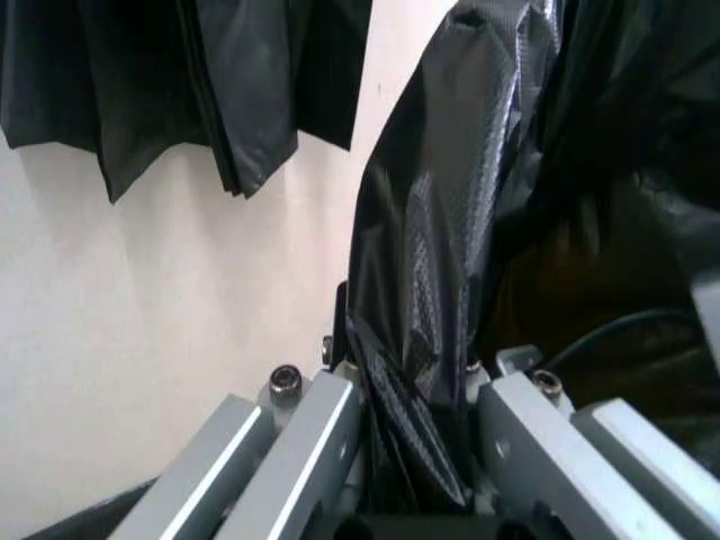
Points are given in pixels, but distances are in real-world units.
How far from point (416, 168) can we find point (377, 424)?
0.160ft

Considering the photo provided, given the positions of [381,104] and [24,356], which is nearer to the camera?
[24,356]

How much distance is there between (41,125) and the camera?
0.854ft

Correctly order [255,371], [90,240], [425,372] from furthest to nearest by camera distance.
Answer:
[255,371], [90,240], [425,372]

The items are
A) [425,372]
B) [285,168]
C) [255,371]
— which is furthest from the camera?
[255,371]

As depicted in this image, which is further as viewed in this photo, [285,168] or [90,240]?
[285,168]

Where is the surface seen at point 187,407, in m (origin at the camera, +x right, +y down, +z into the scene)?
(-0.217, 0.130, 0.462)

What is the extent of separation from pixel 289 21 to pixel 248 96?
64 mm

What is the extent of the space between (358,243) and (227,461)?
0.188ft

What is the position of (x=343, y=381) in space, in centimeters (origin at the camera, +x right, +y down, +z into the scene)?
(-0.3, 1.9, 8.6)

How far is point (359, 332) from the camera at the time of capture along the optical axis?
99 millimetres

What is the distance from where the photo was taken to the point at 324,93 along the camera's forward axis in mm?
350

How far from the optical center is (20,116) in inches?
9.92

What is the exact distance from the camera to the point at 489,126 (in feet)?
0.263

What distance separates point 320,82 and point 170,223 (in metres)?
0.182

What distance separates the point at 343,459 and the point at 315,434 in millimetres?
14

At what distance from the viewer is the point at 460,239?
8.1cm

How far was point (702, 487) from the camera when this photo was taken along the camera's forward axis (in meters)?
0.061

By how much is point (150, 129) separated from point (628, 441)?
32.6cm

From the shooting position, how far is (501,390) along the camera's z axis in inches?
3.16

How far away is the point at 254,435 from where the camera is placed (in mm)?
79

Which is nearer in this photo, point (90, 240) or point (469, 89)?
point (469, 89)

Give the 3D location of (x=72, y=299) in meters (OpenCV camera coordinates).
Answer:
(-0.270, 0.020, 0.341)
